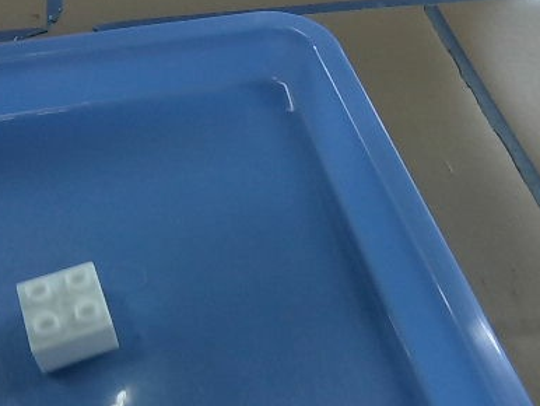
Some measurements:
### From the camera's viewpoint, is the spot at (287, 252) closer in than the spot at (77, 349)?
no

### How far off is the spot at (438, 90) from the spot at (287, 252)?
approximately 148 millimeters

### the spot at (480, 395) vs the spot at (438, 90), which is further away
the spot at (438, 90)

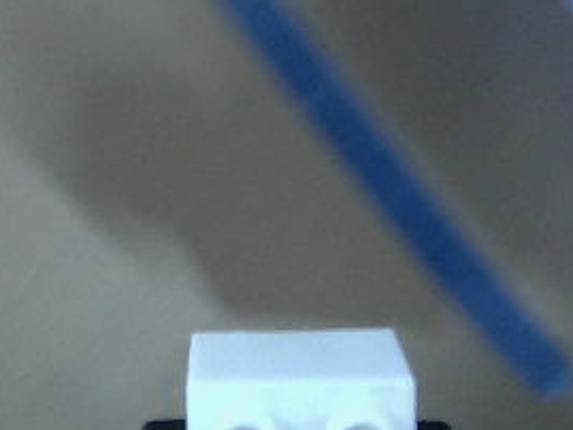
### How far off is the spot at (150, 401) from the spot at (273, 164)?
approximately 60 millimeters

